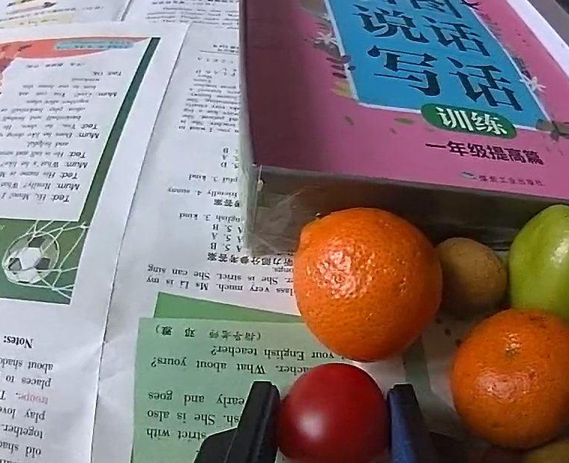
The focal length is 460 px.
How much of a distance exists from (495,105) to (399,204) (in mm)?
124

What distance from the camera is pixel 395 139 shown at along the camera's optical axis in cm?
18.5

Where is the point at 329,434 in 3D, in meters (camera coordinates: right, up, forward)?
(0.010, -0.047, 0.101)

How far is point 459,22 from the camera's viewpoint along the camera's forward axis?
27.0 centimetres

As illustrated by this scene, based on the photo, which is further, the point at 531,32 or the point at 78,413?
the point at 531,32

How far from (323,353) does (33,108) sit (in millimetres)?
168

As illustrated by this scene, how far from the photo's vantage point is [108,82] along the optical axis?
202 mm

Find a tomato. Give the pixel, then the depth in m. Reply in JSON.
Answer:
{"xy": [332, 419], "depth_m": 0.102}

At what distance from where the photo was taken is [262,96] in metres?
0.189

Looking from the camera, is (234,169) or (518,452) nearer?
(518,452)

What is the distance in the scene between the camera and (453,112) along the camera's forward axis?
0.674ft

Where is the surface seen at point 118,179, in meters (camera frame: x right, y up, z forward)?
(-0.063, 0.020, 0.168)

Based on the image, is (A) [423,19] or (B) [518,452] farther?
(A) [423,19]

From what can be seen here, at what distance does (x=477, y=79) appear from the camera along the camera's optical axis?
0.229 m

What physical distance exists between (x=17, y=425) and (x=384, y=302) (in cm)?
11.1

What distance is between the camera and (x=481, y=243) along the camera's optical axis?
0.512ft

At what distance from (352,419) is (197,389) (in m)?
0.048

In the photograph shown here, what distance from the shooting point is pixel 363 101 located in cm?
19.8
